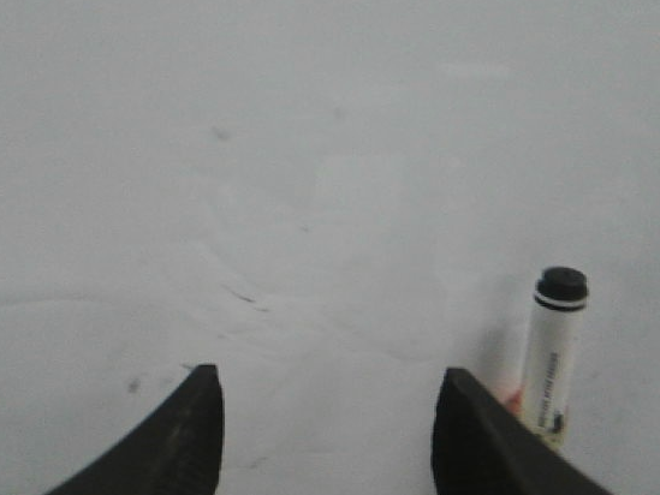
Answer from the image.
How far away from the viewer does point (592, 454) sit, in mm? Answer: about 248 millimetres
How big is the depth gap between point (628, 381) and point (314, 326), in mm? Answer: about 50 millimetres
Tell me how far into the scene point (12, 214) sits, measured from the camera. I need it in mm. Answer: about 149 millimetres
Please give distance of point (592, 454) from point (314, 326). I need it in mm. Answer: about 144 millimetres
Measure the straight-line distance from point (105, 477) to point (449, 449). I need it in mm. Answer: about 58 millimetres
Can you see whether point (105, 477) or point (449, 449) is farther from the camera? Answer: point (449, 449)
